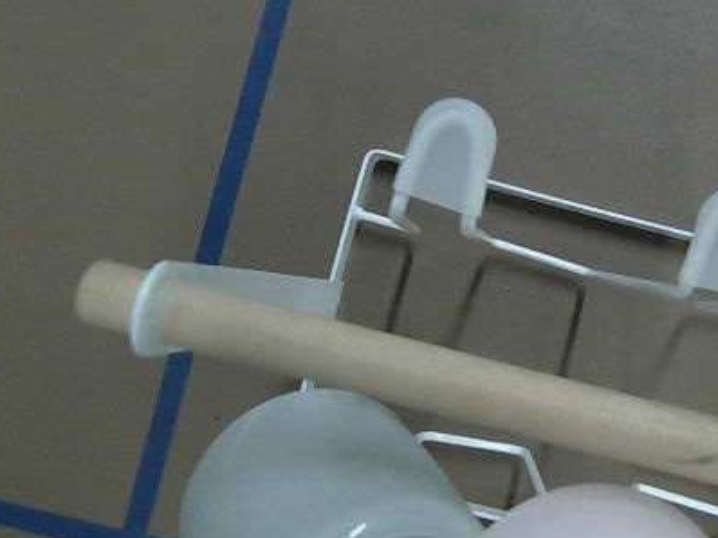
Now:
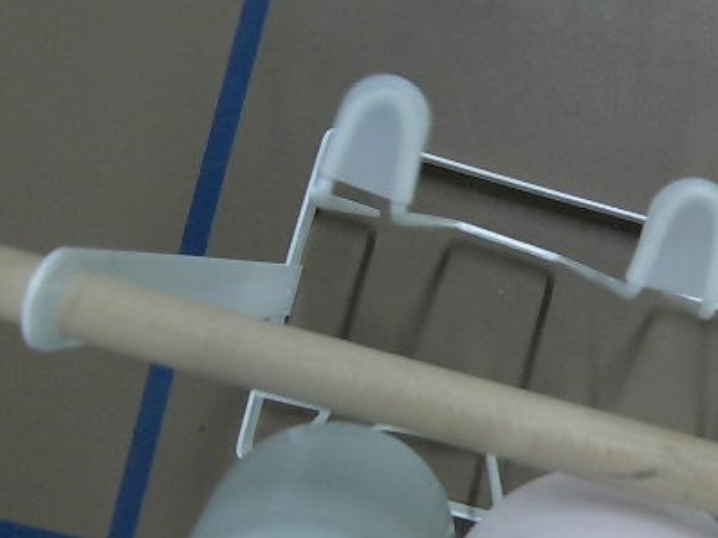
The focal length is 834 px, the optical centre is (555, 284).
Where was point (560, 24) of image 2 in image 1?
[561, 38]
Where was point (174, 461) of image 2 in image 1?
[189, 450]
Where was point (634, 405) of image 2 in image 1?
hidden
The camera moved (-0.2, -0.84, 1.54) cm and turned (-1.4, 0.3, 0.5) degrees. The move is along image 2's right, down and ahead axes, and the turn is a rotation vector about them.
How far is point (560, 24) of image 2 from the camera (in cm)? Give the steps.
Same point in image 1: (561, 38)
Lens distortion: small
Without the rotation = (561, 38) rotated by (1.4, -0.3, -0.5) degrees = (554, 16)
Disparity in y = 16 - 24 = -8 px, too small to triangulate
Estimated depth ~ 33.0 cm
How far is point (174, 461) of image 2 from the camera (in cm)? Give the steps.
Same point in image 1: (189, 450)
Lens distortion: small
Without the rotation = (189, 450) rotated by (1.4, -0.3, -0.5) degrees = (187, 432)
Disparity in y = 432 - 461 = -29 px
Pixels from centre = 432 - 284 = 148 px
Depth = (focal length * move down - pixels from centre * move ahead) / disparity = (834 * (-0.84) - 148 * 1.54) / (-29) = (-700.56 - 227.92) / (-29) = -928.48 / (-29) = 32.0 cm
